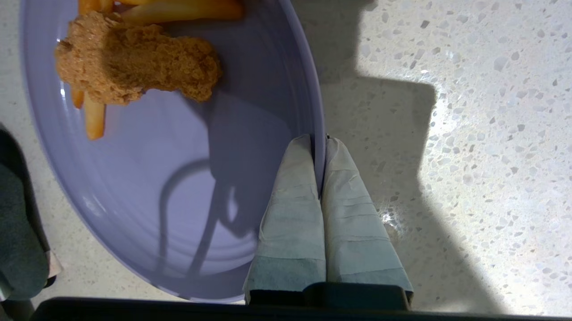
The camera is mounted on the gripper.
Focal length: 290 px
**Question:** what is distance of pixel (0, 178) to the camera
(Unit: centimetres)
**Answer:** 22 centimetres

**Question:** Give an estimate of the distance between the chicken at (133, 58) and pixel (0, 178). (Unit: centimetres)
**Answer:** 18 centimetres

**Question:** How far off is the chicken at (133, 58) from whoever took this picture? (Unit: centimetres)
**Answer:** 15 centimetres

